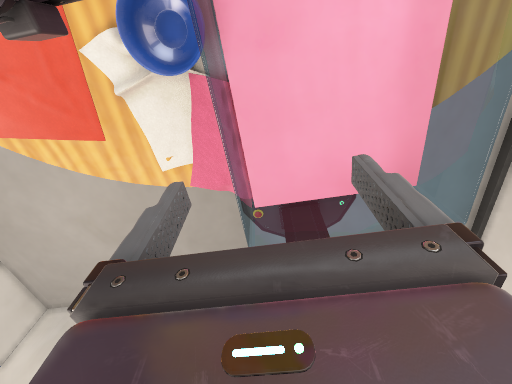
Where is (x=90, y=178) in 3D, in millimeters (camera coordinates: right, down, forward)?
(-896, -73, 1312)

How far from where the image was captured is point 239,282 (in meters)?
0.067

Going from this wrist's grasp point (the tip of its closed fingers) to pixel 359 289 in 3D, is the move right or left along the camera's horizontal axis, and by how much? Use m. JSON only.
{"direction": "right", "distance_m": 0.018}

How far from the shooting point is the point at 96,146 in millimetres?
458

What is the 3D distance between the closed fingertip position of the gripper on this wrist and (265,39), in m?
0.282

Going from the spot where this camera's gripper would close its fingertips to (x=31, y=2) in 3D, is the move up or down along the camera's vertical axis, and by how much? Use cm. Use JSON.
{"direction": "up", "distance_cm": 13.6}

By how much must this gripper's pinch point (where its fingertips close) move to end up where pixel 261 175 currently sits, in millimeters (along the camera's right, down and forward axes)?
(3, -24, 298)

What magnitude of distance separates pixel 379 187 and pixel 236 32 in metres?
0.331

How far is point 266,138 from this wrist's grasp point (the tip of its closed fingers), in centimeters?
27.5

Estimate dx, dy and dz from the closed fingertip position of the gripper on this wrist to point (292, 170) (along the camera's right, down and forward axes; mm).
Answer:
(61, -34, 292)

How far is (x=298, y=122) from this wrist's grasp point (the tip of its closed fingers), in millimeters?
277

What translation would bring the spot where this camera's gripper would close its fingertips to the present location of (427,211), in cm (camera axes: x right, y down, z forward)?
(6.1, 1.5, -6.7)

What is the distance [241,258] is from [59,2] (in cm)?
27.0

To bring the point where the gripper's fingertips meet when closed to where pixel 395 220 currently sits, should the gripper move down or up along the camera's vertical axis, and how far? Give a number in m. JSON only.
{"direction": "down", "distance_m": 0.019}

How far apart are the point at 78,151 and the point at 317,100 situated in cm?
45.1

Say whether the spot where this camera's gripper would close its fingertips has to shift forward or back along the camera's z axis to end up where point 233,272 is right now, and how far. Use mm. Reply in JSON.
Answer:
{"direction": "back", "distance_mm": 93}

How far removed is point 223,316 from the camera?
58 mm

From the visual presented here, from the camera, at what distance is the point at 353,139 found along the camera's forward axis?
0.425 m

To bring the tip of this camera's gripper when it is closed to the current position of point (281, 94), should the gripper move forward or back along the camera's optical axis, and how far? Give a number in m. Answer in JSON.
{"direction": "forward", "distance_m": 0.223}

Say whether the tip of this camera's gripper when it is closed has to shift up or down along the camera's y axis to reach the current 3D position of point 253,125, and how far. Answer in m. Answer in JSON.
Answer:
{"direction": "up", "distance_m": 0.106}
